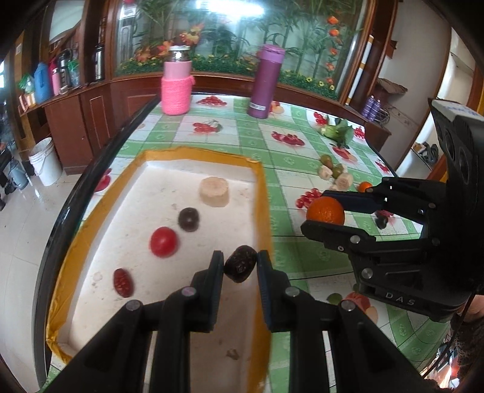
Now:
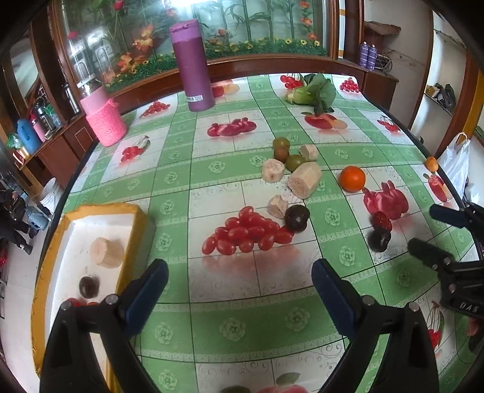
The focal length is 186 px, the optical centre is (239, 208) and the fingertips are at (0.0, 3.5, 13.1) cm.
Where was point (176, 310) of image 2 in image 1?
[285, 240]
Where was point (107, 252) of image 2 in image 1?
[228, 189]
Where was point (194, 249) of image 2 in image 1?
[291, 204]
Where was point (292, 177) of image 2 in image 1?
[340, 178]
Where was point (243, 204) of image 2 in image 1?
[312, 186]
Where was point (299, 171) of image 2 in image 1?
[343, 175]
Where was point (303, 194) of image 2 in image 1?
[344, 189]
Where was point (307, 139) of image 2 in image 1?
[336, 161]
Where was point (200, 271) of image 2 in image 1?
[298, 217]
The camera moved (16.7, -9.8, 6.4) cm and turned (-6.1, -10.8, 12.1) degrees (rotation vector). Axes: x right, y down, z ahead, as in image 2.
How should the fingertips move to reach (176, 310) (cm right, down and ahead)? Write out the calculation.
In image 1: (285, 240)
Lens distortion: too large to triangulate
Estimated depth ≈ 15.2 cm
Right of the camera ≈ -6.0 cm
Down from the camera ≈ 9.8 cm
Offset = (right, down, depth) - fingertips = (-6.0, 9.8, 15.2) - (0.0, 3.5, 13.1) = (-6.0, 6.3, 2.1) cm
Is that point where the fingertips would close? no
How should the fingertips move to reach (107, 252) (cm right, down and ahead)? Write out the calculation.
In image 1: (228, 189)
Lens distortion: too large to triangulate
Estimated depth ≈ 16.2 cm
Right of the camera ≈ -14.4 cm
Down from the camera ≈ 4.8 cm
Offset = (right, down, depth) - fingertips = (-14.4, 4.8, 16.2) - (0.0, 3.5, 13.1) = (-14.4, 1.3, 3.1) cm
Is that point where the fingertips would close? no
